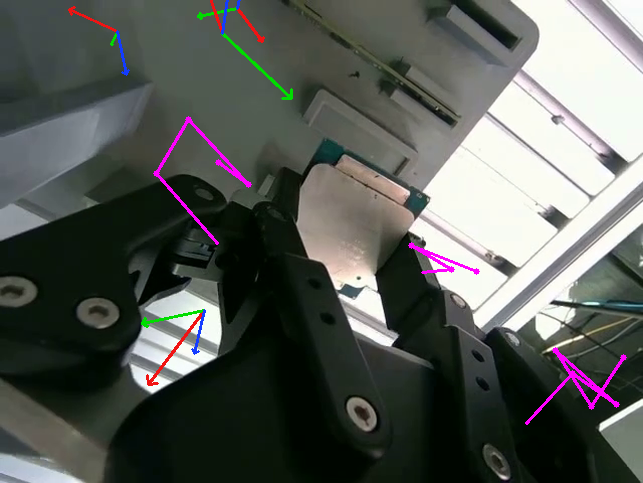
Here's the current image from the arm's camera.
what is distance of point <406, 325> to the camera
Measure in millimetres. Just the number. 129
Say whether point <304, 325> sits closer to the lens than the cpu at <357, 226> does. Yep.
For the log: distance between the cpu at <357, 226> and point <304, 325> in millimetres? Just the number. 76
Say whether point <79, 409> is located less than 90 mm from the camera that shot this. Yep.
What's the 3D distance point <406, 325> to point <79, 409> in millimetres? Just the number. 95
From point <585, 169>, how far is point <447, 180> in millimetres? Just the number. 75
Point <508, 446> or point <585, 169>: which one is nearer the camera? point <508, 446>
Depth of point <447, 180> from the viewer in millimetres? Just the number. 215
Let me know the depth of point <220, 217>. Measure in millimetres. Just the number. 110
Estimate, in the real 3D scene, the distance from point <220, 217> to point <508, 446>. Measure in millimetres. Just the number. 85
